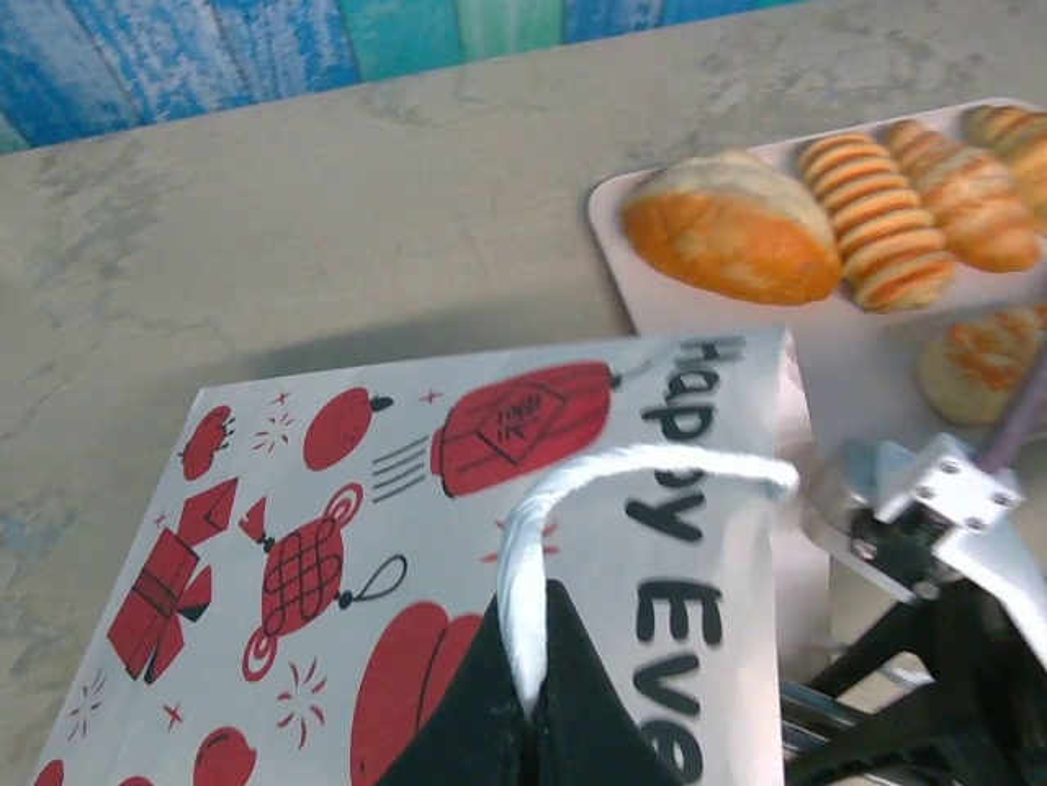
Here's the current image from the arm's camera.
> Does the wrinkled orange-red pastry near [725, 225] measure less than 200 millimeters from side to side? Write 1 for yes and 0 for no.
1
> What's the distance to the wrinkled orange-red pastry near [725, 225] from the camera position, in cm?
40.1 centimeters
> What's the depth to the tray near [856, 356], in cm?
41.5 centimeters
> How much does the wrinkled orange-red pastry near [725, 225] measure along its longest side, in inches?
5.6 inches
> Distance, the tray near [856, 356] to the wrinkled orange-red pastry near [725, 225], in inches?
4.8 inches
